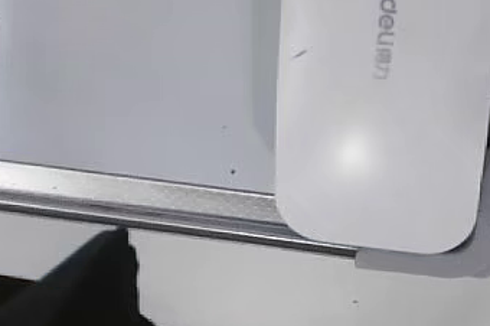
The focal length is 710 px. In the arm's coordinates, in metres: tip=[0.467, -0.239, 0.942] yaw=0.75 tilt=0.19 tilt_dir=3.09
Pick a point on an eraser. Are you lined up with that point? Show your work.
Eraser: pixel (392, 19)
Going straight down, the gripper lands at: (366, 128)
Gap right in the image ≈ 0.007 m
Gap up in the image ≈ 0.031 m
Image right, in the arm's axes = (cos(yaw), sin(yaw)) = (cos(0.75), sin(0.75)) = (0.732, 0.682)
Image up, in the arm's axes = (-sin(yaw), cos(yaw)) = (-0.682, 0.732)
Move = gap right × image right + gap up × image up = 0.007 × (0.732, 0.682) + 0.031 × (-0.682, 0.732) = (-0.016, 0.027) m
New position = tip + move = (0.467, -0.239) + (-0.016, 0.027) = (0.451, -0.212) m
Distance to move = √((-0.016)² + 0.027²) = 0.031 m
Lined up (within 0.02 m)? 0.031 ≥ 0.02, so no
